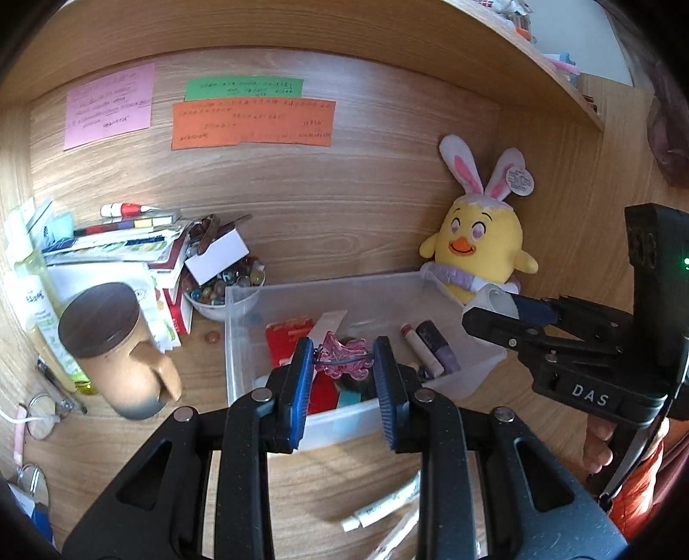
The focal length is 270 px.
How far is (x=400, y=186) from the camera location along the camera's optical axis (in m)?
0.40

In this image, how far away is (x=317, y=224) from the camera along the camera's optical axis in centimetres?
38.1

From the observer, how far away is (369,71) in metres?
0.27

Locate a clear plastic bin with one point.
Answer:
(240, 302)

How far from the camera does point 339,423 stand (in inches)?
6.87

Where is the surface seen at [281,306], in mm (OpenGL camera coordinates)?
(-71, -31, -292)

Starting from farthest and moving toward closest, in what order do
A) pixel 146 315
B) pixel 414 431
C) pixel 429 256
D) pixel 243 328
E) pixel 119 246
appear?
pixel 429 256
pixel 243 328
pixel 146 315
pixel 119 246
pixel 414 431

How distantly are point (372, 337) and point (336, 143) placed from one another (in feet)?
0.85

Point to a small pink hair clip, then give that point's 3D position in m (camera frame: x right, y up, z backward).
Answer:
(344, 355), at (0.000, -0.039, -0.130)

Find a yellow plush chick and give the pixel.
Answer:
(477, 254)

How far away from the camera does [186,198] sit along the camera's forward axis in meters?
0.29

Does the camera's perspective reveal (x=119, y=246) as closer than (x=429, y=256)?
Yes

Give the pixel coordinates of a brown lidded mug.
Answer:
(114, 348)

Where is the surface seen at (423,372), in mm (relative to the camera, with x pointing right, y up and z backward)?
(92, -109, -286)

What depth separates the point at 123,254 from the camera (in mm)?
180

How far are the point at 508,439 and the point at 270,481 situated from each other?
20.4 cm

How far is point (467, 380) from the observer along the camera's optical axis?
0.22 m

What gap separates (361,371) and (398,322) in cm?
24.4

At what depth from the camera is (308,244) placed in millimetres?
392

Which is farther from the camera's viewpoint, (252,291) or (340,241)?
(340,241)

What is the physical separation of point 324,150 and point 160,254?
24.0 centimetres
